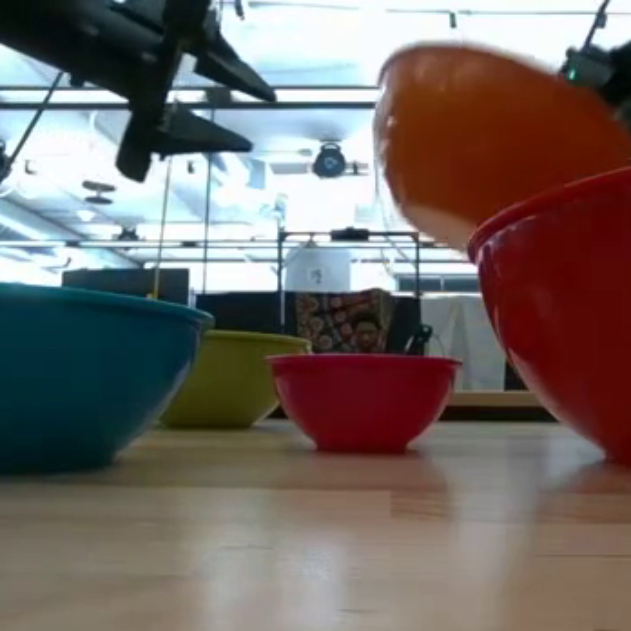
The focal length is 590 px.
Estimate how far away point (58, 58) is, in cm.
43.2
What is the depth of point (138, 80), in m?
0.449
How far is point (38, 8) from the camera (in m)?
0.411
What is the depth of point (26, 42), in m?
0.421
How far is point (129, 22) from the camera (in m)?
0.444
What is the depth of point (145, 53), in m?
0.442
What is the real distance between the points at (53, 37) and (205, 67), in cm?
10.4
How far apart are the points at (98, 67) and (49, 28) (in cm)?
3.7
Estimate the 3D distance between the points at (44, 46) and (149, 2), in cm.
9.8
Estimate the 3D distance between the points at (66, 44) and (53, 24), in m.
0.014
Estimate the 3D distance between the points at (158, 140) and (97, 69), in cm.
7.2
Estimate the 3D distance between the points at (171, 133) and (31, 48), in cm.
10.9
